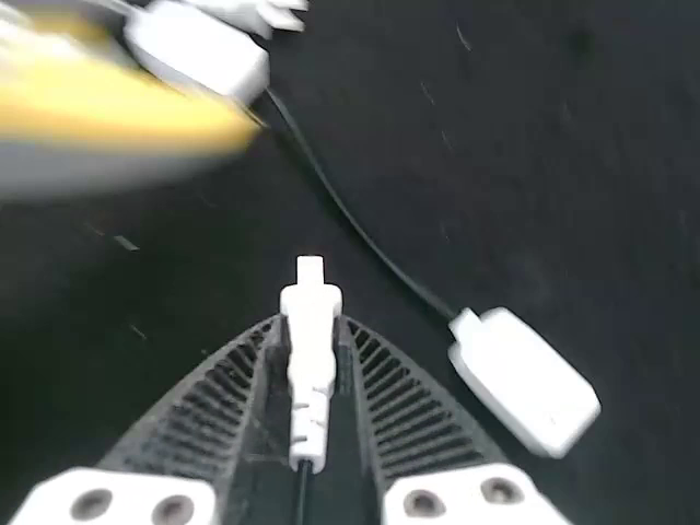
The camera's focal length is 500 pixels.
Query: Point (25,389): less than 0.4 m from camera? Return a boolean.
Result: true
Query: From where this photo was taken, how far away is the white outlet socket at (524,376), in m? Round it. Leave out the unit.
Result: 0.19
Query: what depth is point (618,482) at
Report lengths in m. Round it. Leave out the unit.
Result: 0.20
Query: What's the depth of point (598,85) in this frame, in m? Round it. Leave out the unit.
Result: 0.25
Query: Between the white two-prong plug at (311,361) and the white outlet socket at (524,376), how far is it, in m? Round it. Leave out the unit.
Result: 0.10
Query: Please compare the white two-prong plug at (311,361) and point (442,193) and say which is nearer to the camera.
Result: white two-prong plug at (311,361)
